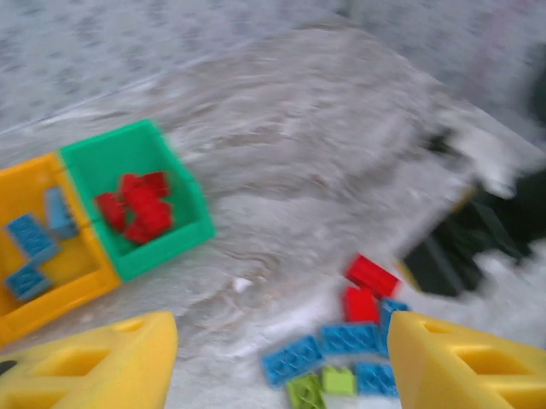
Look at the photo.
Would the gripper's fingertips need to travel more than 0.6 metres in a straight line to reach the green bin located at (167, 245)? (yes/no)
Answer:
no
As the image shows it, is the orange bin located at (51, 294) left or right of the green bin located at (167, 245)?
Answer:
left
